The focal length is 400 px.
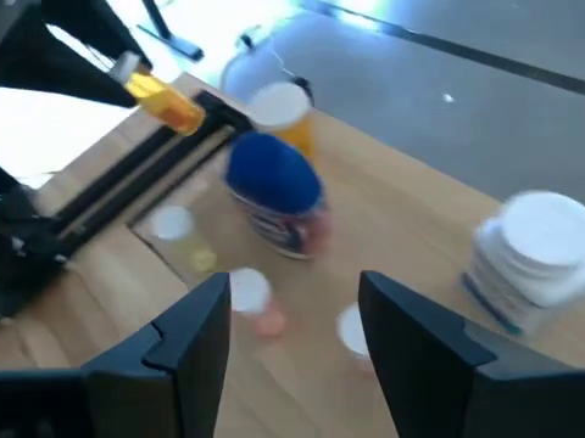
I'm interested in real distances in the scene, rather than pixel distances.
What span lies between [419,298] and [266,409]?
19.0cm

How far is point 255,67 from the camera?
6.793ft

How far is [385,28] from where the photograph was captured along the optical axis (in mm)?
2007

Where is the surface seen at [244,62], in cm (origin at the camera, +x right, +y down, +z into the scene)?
(-26.3, -84.9, 211.9)

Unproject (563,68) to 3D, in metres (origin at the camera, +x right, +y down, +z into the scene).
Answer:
(1.071, -0.597, 1.630)

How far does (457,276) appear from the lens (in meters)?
0.265

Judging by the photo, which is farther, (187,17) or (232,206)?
(187,17)

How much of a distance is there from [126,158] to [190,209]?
32.2 cm

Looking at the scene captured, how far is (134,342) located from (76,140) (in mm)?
2104

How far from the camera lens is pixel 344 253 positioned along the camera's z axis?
0.952 feet

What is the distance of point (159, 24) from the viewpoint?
237.8cm

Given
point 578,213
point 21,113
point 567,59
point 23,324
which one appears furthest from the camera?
point 21,113

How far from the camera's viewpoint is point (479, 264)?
8.72 inches

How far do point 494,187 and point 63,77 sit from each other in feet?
4.713

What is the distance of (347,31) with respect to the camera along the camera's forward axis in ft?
6.788

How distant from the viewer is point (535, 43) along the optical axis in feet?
5.707

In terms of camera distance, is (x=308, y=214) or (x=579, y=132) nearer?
(x=308, y=214)

